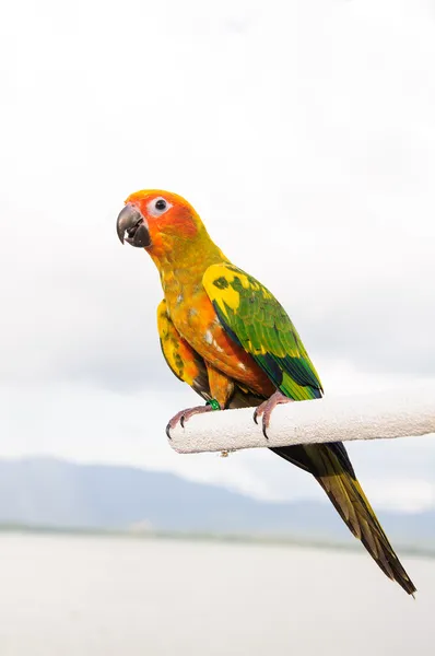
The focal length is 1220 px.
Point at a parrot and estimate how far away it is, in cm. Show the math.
Location: (242, 350)
Endpoints: (133, 192), (412, 593)
Size in the image = √((412 − 133)² + (593 − 192)²) = 489 px
True size ≈ 29.0 cm
Depth = focal length × true size / size in the image = 1220 × 29.0 / 489 = 72.4 cm
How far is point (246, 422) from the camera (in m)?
0.68
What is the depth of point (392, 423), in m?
0.61
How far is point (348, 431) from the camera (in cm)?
62.3
